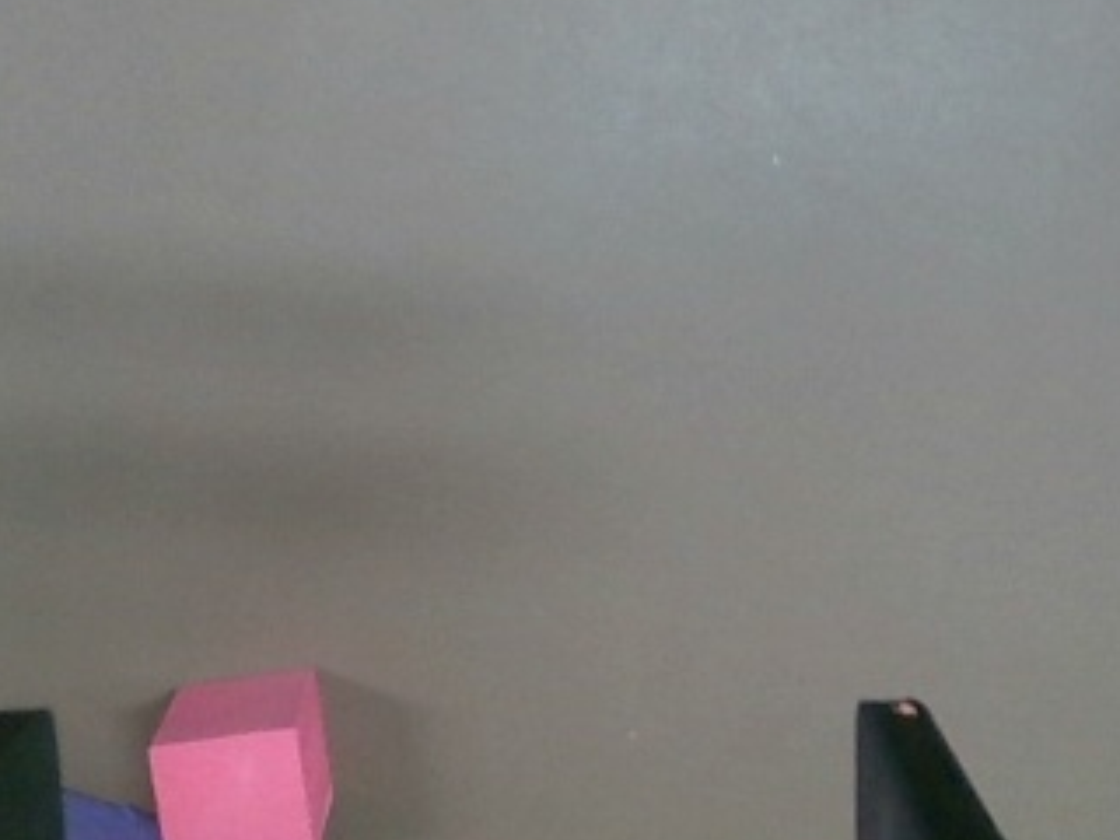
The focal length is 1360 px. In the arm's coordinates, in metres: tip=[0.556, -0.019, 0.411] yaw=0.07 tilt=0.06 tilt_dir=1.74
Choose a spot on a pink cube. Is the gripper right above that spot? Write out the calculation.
Pink cube: pixel (243, 775)
Where the gripper would land: (522, 316)
Offset right in the image ≈ -0.110 m
Offset up in the image ≈ -0.173 m
Image right, in the arm's axes = (cos(yaw), sin(yaw)) = (cos(0.07), sin(0.07)) = (0.998, 0.070)
Image up, in the arm's axes = (-sin(yaw), cos(yaw)) = (-0.070, 0.998)
Move = offset right × image right + offset up × image up = -0.110 × (0.998, 0.070) + (-0.173) × (-0.070, 0.998) = (-0.098, -0.180) m
Target = tip + move = (0.556, -0.019) + (-0.098, -0.180) = (0.458, -0.199) m
Distance to move = √((-0.098)² + (-0.180)²) = 0.205 m
Lined up (within 0.02 m)? 0.205 ≥ 0.02, so no
